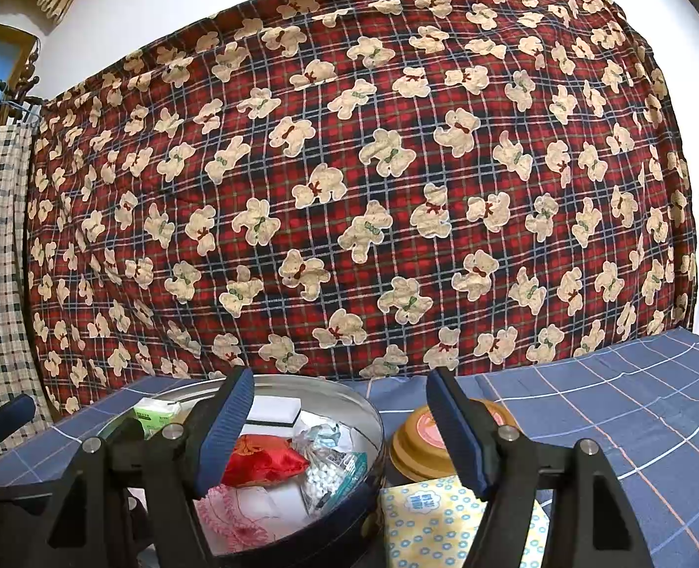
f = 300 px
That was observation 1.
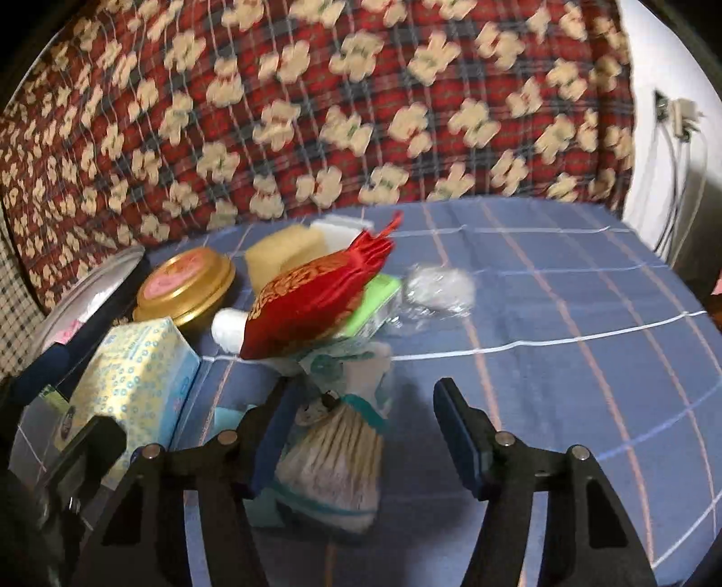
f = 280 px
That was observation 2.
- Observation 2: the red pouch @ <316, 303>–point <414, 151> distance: 13.3 inches
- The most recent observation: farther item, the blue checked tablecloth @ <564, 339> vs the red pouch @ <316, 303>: The blue checked tablecloth
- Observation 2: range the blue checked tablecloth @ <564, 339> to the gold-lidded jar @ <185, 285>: 12.3 inches
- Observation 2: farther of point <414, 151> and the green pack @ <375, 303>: Point <414, 151>
